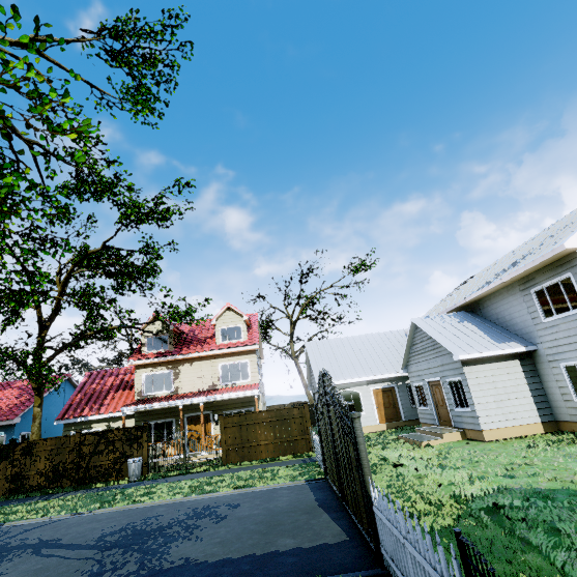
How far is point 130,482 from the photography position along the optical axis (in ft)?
50.0

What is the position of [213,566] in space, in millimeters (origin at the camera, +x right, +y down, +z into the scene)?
(-1444, 5328, 6220)

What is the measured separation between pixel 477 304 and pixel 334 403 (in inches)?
512

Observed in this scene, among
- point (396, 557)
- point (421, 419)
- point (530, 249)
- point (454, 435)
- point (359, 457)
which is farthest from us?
point (421, 419)

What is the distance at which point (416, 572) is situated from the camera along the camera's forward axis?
13.0 ft

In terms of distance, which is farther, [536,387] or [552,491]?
[536,387]

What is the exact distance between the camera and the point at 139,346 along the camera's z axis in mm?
22632

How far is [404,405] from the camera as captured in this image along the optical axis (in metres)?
21.5

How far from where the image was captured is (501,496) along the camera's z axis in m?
7.42

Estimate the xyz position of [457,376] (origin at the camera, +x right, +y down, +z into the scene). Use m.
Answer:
(7.31, 3.89, 14.79)

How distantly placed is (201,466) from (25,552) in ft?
28.1

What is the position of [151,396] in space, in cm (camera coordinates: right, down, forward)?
(-882, 696, 2076)

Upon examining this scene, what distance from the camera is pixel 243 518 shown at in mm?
8690

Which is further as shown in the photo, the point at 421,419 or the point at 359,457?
the point at 421,419

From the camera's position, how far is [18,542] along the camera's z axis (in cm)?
897

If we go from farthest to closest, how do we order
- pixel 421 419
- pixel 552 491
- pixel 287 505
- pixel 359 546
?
1. pixel 421 419
2. pixel 287 505
3. pixel 552 491
4. pixel 359 546

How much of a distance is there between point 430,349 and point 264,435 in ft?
30.8

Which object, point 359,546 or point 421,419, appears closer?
point 359,546

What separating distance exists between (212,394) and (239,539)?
40.8 ft

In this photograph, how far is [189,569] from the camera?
6208 mm

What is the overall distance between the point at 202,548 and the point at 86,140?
56.2ft

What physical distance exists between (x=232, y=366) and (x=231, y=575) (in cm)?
1604

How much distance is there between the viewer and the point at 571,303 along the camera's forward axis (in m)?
12.5
